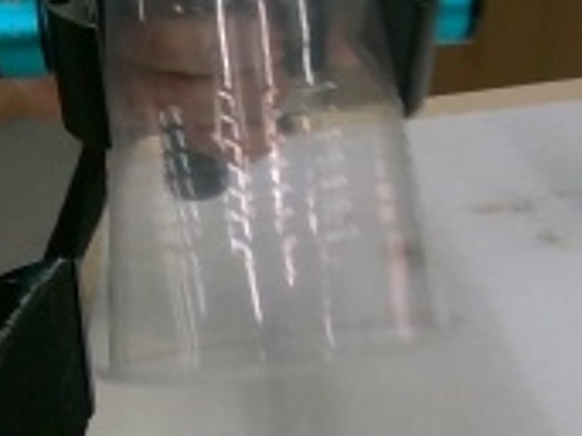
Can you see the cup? Yep
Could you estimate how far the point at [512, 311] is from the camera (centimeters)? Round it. 34 centimetres
